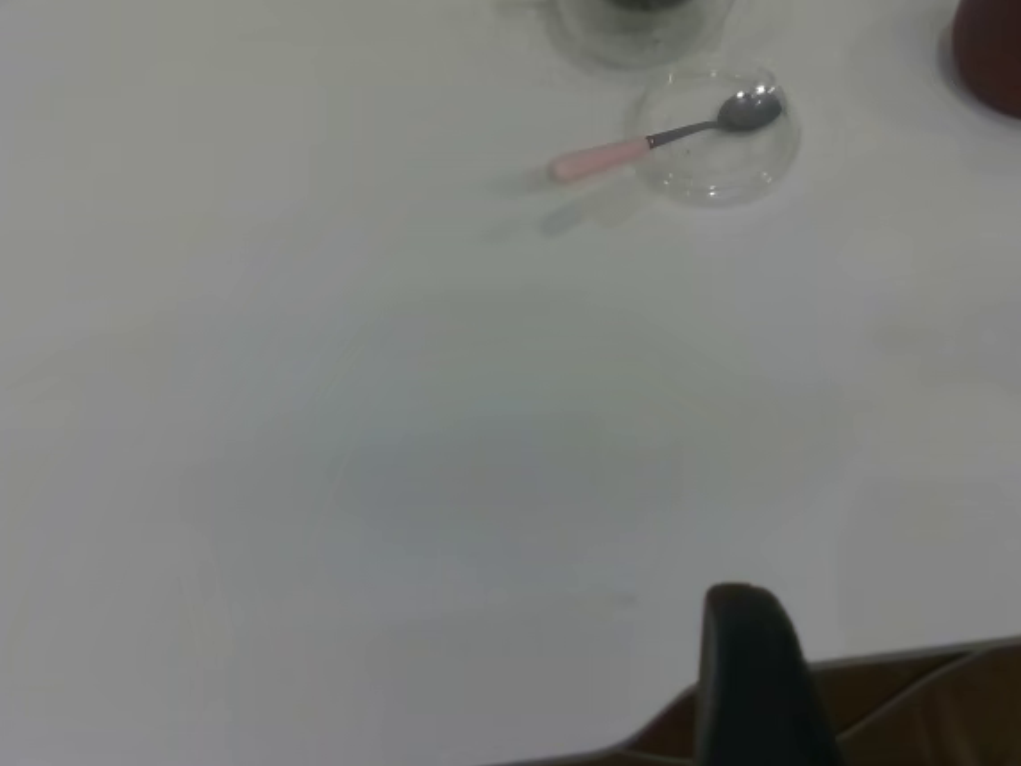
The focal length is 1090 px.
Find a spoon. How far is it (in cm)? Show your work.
Position in the image: (754, 109)
Endpoints: (552, 176), (781, 100)
Span in pixels = √((781 − 552)² + (176 − 100)²) = 241 px
Physical span ≈ 13.0 cm
Depth = focal length × physical span / span in pixels = 1090 × 13.0 / 241 = 58.8 cm
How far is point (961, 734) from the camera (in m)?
1.179
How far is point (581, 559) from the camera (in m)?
0.485
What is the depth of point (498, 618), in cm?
47.4
